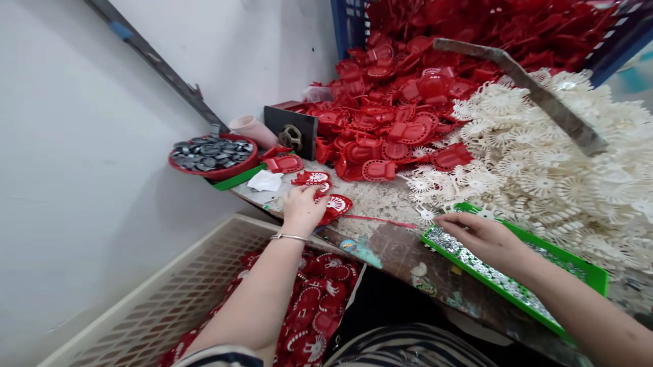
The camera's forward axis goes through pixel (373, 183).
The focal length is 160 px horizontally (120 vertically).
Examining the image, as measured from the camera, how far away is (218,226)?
2.229ft

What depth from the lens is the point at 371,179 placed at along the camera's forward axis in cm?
44.4

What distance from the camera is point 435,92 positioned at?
1.465 ft

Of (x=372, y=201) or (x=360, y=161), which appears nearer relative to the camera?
(x=372, y=201)

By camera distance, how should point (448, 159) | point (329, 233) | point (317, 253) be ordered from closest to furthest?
point (329, 233), point (448, 159), point (317, 253)

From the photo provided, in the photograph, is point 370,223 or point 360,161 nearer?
point 370,223

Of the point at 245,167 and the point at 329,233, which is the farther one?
the point at 245,167

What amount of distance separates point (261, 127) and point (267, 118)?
0.457 feet

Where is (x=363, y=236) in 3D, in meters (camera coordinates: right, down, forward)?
(-0.021, 0.146, 0.338)

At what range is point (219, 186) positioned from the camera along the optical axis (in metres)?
0.43

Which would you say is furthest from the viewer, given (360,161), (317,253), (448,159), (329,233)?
(317,253)

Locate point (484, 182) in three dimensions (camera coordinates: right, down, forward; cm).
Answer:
(24.3, -0.4, 35.3)

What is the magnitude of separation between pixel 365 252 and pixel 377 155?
1.025 feet

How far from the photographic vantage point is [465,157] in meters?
0.41

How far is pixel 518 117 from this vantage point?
0.33 meters

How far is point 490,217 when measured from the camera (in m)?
0.33

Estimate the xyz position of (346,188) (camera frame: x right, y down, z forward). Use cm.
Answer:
(-7.5, 1.6, 44.5)

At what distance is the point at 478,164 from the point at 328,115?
46.5cm

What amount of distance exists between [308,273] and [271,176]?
2.043 feet

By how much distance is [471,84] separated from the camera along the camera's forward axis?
17.27 inches

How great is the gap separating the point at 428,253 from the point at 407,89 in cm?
57.7

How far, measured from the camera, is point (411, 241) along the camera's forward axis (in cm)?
33.0

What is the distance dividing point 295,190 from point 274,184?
166 millimetres
